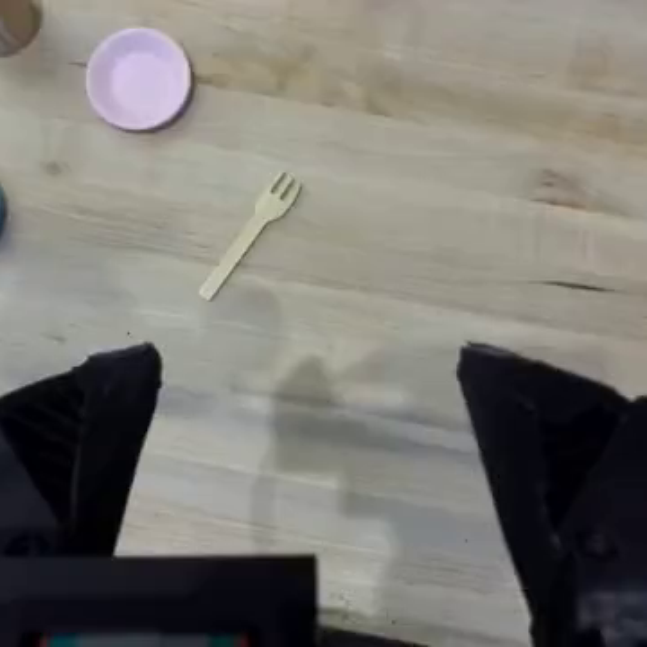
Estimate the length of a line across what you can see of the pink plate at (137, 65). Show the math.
Real size: about 7.9 cm
Edges: (87, 79), (191, 79)
Apparent size = 191 - 87 = 104 px
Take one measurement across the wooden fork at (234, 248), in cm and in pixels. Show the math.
Real size: about 10.9 cm
Edges: (200, 288), (296, 178)
Apparent size = sqrt((296 - 200)^2 + (288 - 178)^2) = 146 px
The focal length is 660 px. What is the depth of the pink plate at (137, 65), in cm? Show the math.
Depth = focal length * real size / apparent size = 660 * 7.9 / 104 = 50.1 cm
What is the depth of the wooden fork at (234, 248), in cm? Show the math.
Depth = focal length * real size / apparent size = 660 * 10.9 / 146 = 49.3 cm
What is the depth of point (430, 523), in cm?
47.4
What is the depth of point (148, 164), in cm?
50.0
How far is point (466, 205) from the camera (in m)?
0.49
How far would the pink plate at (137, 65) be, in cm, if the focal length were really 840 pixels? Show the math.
Depth = focal length * real size / apparent size = 840 * 7.9 / 104 = 63.8 cm
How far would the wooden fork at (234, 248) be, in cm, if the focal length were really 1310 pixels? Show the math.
Depth = focal length * real size / apparent size = 1310 * 10.9 / 146 = 97.8 cm
